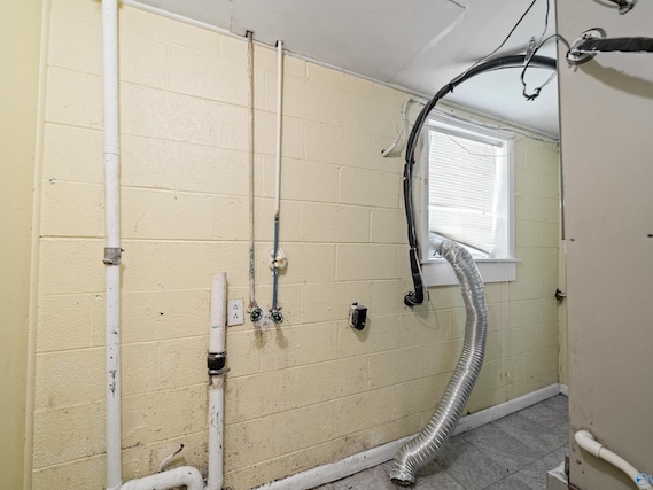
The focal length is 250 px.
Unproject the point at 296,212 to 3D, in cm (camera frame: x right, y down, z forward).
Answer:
(-17, -18, 137)

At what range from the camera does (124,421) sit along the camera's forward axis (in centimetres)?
104

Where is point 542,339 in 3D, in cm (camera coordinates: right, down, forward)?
(198, 87, 239)

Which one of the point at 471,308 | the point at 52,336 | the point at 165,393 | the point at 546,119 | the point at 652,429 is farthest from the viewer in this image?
the point at 546,119

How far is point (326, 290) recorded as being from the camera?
1445mm

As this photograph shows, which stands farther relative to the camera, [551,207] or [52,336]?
[551,207]

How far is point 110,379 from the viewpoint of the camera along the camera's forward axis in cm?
98

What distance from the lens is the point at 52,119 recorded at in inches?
37.0

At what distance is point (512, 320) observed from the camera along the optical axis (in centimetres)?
221

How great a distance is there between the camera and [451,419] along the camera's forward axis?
152cm

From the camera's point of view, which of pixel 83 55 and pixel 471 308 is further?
pixel 471 308

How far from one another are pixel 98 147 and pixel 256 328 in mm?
1080

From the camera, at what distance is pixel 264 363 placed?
4.23 ft

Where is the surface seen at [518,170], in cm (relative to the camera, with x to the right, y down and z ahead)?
(168, -66, 228)

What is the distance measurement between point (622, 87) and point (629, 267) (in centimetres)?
44

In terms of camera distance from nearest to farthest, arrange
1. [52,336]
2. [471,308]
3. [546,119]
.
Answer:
[52,336], [471,308], [546,119]

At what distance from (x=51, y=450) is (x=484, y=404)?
8.57 feet

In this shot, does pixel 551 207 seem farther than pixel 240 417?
Yes

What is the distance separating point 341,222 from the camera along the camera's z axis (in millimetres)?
1494

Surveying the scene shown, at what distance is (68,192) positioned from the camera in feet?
3.15

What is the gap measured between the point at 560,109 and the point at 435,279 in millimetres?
1244

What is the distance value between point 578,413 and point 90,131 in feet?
6.36

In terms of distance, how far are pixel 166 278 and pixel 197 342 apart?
1.12 feet
